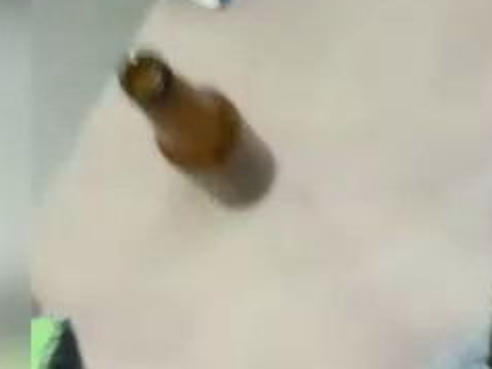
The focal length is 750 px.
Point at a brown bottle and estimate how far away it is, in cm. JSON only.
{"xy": [202, 137], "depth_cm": 42.2}
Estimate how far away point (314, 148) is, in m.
0.534
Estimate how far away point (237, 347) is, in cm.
50.0
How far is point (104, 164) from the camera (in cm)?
56.9
